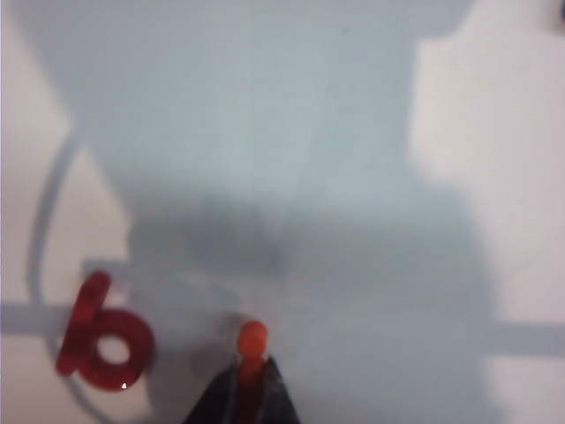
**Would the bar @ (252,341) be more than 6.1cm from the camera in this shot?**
Yes.

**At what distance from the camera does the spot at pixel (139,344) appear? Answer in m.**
Around 0.11m.

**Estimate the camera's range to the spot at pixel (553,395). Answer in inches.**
Around 5in.

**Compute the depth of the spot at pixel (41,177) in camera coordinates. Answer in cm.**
Around 10cm.

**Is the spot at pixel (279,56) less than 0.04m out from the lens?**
No.

